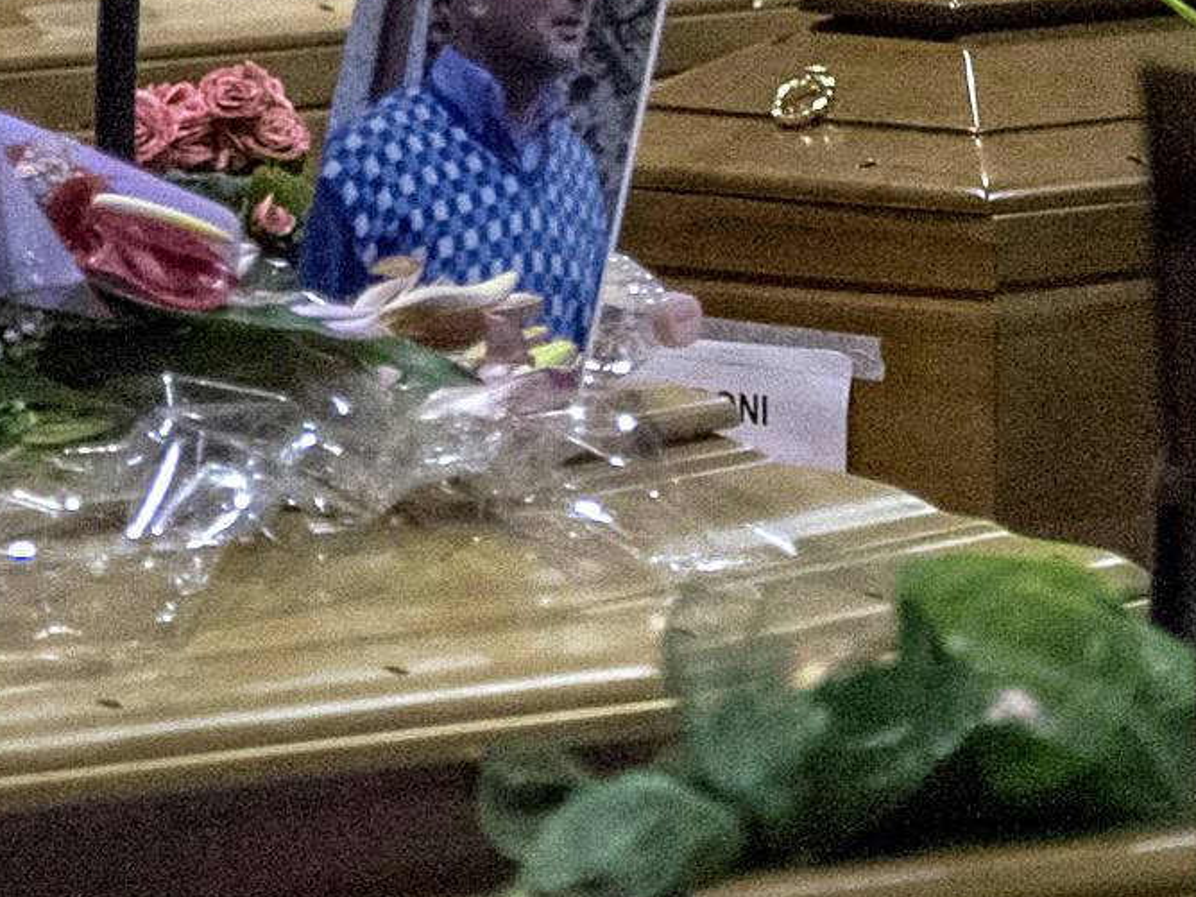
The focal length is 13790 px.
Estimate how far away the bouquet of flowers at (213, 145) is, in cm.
754.8
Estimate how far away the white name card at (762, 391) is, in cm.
726.1
